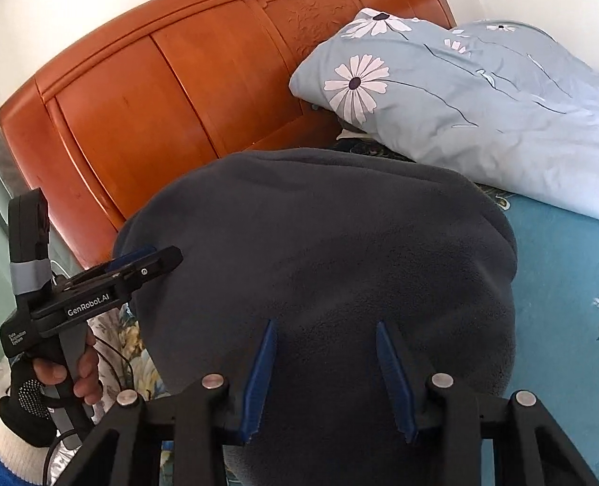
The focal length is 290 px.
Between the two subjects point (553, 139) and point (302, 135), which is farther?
point (302, 135)

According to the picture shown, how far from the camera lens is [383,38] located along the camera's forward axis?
1.731 feet

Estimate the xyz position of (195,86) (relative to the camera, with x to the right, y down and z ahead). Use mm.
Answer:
(-249, -363, 574)

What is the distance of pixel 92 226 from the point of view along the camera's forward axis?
547mm

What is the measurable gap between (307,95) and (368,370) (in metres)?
0.637

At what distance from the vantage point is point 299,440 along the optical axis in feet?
0.290

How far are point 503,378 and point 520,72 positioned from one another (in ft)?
2.711

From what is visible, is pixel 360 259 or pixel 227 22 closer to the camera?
pixel 360 259

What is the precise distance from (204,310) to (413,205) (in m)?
0.130

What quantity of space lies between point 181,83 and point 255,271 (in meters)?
0.607

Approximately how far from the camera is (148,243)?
0.266 meters

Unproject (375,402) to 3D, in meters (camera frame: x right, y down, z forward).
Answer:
(0.027, 0.058, 0.091)

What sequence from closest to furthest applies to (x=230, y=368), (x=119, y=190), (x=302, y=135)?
1. (x=230, y=368)
2. (x=119, y=190)
3. (x=302, y=135)

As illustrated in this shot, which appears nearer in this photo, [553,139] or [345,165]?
[345,165]

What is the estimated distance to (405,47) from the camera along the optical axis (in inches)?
20.11

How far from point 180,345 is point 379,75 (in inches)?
22.82

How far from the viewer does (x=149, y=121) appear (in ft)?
1.797

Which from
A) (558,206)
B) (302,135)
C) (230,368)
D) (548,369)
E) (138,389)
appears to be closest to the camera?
(230,368)

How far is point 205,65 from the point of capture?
1.865ft

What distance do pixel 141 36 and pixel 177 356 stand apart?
2.328ft

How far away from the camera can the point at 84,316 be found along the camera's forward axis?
5.92 inches

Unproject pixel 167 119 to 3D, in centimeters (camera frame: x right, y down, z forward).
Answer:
(-30.3, -27.9, 56.8)

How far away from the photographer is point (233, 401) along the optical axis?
0.068m
